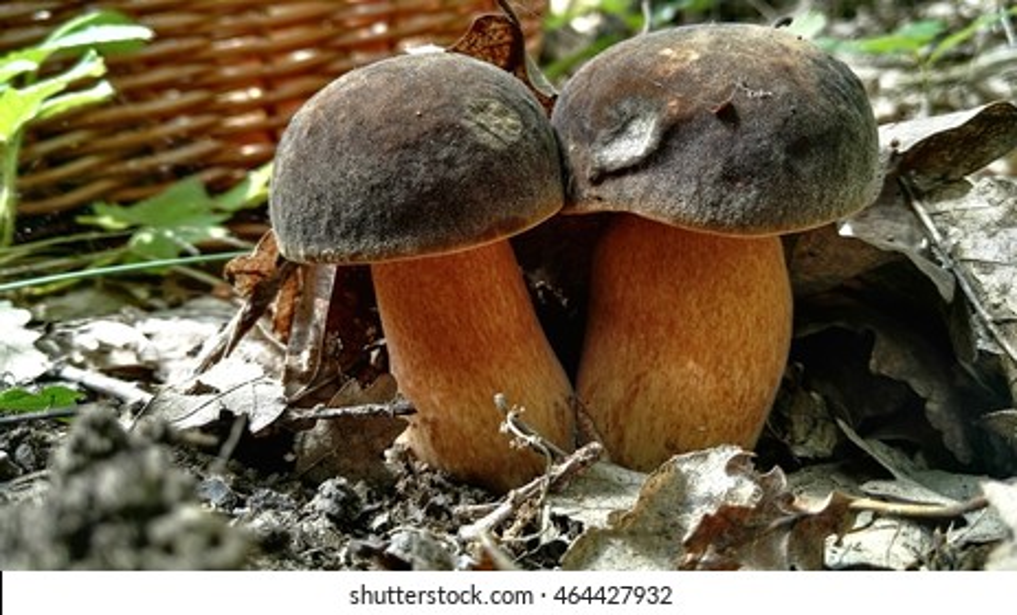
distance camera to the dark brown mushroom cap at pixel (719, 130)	36.9 centimetres
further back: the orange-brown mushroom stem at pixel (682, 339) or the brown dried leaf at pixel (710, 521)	the orange-brown mushroom stem
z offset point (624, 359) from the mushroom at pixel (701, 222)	5.6 centimetres
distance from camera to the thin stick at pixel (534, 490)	37.8 centimetres
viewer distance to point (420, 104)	37.1 centimetres
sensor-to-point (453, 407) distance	41.2 centimetres
